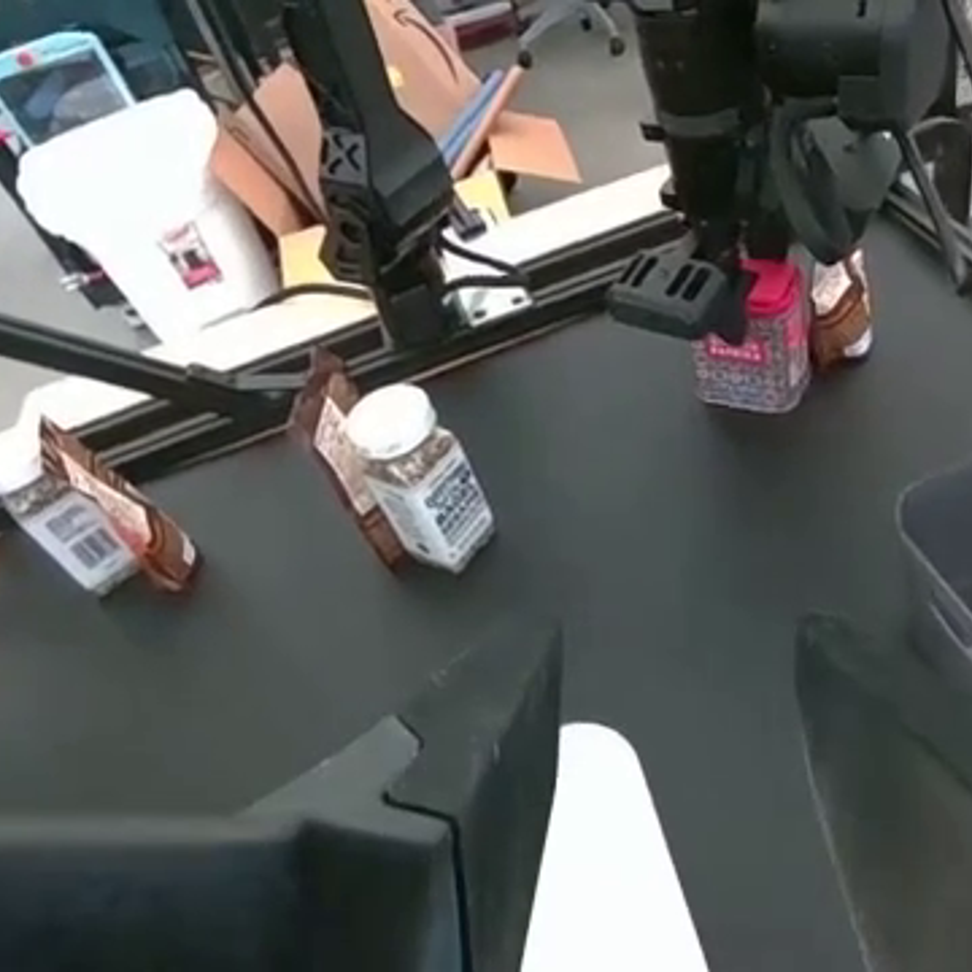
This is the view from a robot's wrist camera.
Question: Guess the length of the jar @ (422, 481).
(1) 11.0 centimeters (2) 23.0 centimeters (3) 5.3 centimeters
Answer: 1

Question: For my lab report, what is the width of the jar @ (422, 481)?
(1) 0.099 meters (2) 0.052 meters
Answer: 2

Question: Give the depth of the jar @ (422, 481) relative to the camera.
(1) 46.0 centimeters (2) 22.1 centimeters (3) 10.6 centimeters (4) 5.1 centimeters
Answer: 1

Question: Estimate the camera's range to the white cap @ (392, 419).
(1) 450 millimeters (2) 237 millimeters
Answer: 1

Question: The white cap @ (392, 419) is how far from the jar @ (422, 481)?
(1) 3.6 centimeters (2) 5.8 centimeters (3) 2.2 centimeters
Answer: 1

